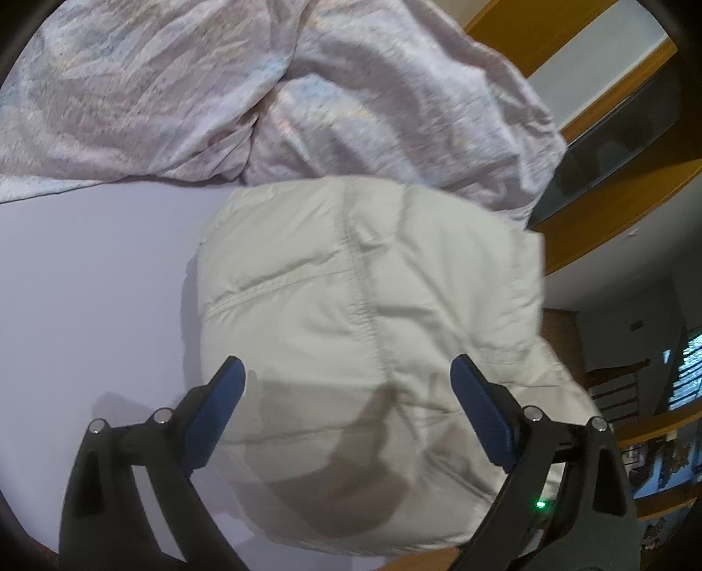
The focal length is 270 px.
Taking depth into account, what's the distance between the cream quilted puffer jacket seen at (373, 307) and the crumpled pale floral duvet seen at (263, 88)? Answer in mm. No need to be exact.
287
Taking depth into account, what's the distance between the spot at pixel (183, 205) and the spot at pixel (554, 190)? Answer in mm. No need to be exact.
1624
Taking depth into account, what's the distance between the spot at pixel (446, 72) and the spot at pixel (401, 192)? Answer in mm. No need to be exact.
236
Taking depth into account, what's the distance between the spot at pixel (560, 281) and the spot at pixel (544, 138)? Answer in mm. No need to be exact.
1700
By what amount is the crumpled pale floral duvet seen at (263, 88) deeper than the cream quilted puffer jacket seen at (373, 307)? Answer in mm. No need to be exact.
92
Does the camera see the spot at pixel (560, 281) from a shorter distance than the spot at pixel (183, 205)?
No
